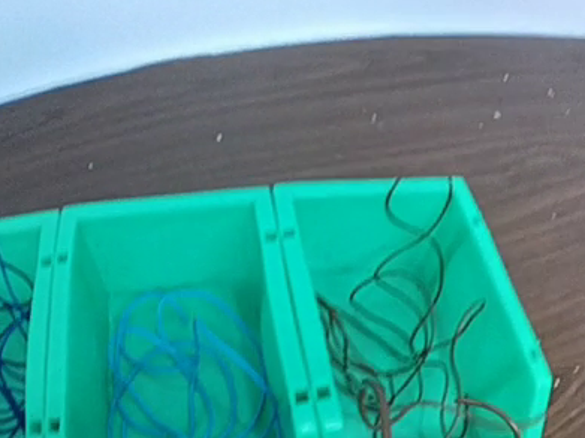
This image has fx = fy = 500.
| camera range to the green bin at column 172, row 204 | 0.28 m |
| distance from camera to pixel column 492, row 296 | 0.26 m |
| pixel column 120, row 147-pixel column 92, row 437 closer to camera | Pixel column 92, row 437 |
| the green bin at column 172, row 204 to pixel column 120, row 147 straight line | 0.17 m |
| pixel column 331, row 94 camera range | 0.48 m |
| lens-to-pixel column 255, row 328 distance | 0.31 m |
| d(pixel column 255, row 328, pixel column 39, row 12) | 0.38 m |
